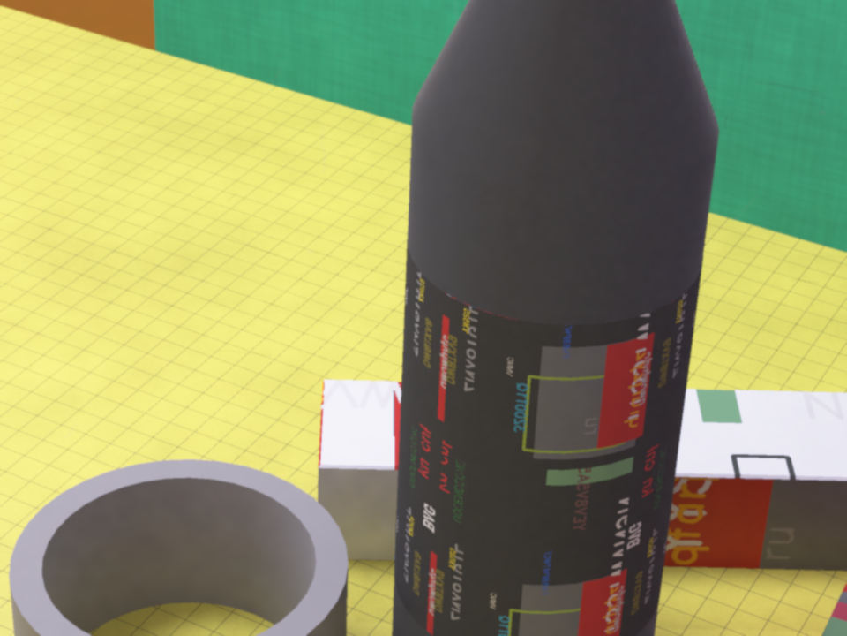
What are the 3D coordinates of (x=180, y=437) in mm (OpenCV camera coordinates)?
(-82, 41, 723)

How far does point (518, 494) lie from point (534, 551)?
0.02 m

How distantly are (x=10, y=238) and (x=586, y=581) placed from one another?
0.35m

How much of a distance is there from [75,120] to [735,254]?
0.29m

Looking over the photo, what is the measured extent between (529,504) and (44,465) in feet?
0.73

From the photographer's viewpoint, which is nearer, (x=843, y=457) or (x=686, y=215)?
(x=686, y=215)

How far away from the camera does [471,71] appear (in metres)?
0.50

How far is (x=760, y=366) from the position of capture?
0.77 meters

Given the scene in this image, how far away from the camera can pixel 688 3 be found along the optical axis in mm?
1087

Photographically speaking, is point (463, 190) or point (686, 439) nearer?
point (463, 190)

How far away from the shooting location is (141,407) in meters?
0.74

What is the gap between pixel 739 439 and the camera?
2.200 ft

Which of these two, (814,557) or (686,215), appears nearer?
(686,215)

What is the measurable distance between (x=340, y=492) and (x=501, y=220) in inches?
6.96

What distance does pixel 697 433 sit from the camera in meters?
0.67

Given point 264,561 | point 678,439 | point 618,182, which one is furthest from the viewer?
point 264,561

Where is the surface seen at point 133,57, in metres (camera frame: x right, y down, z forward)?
(-0.131, -0.117, 0.961)

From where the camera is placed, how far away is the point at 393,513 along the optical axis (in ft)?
2.17

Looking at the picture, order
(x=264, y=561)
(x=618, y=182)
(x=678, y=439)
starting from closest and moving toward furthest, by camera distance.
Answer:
1. (x=618, y=182)
2. (x=678, y=439)
3. (x=264, y=561)

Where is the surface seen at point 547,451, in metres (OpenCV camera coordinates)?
(0.031, 0.034, 0.536)

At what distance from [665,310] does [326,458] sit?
0.16 metres

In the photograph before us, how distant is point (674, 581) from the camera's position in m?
0.67

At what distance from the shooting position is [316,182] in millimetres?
872
